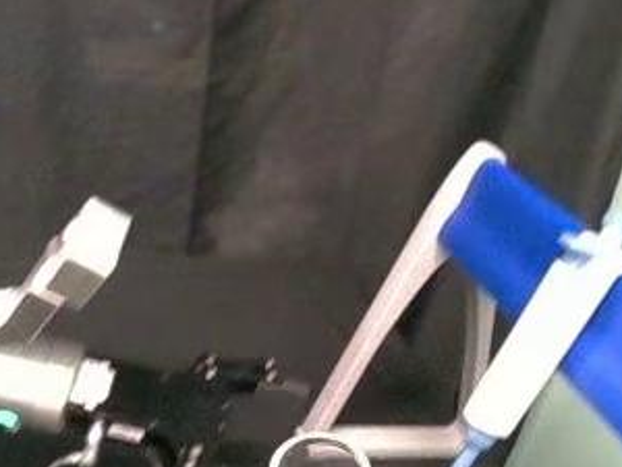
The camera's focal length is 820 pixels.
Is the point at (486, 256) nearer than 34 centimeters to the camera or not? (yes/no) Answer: No.
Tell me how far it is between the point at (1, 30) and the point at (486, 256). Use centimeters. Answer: 52.7 centimeters.
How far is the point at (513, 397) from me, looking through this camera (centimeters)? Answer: 45.7 centimeters.
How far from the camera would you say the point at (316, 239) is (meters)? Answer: 0.994 meters.
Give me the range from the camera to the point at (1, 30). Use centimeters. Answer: 79.1 centimeters.
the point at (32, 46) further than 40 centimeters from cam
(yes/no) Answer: Yes.
